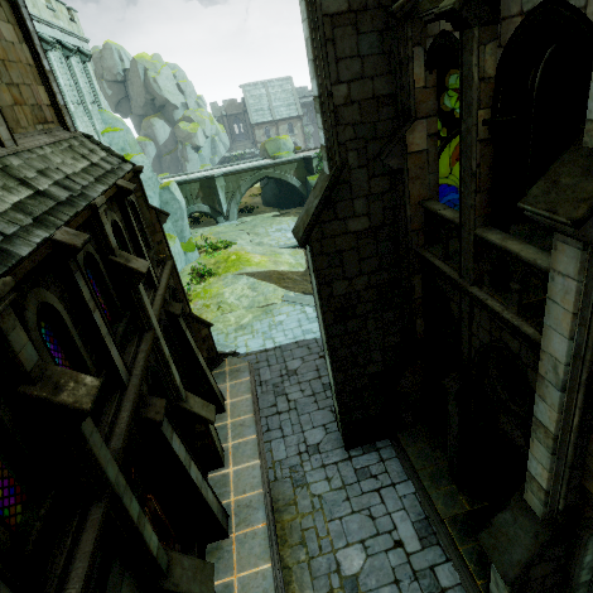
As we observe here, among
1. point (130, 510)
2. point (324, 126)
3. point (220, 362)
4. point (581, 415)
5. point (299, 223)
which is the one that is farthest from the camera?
point (220, 362)

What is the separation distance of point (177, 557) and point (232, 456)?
5.55 meters

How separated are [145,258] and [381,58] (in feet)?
28.9

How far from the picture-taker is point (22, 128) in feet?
32.9

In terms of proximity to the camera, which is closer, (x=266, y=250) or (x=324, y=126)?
(x=324, y=126)

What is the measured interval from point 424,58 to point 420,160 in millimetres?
2162

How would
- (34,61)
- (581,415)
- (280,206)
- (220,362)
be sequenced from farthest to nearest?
1. (280,206)
2. (220,362)
3. (34,61)
4. (581,415)

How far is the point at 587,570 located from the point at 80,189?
43.2 feet

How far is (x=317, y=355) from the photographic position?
60.9ft

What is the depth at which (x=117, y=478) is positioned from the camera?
23.0ft

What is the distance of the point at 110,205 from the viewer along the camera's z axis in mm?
11473

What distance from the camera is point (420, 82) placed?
8727 mm

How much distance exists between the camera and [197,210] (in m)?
38.8

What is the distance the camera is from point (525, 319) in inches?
274

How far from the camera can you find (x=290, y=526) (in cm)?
1170

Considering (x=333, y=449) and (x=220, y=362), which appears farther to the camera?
(x=220, y=362)

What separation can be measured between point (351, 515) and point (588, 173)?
10.7 meters

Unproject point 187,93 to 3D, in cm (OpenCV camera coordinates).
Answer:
(-1707, -3216, 6429)

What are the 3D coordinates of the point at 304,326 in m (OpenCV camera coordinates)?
(0.49, 1.49, 20.94)

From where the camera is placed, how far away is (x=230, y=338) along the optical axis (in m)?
21.2

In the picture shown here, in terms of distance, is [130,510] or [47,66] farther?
[47,66]

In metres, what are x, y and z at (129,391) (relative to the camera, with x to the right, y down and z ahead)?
(-3.51, 2.00, 8.86)

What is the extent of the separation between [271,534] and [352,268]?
25.5ft
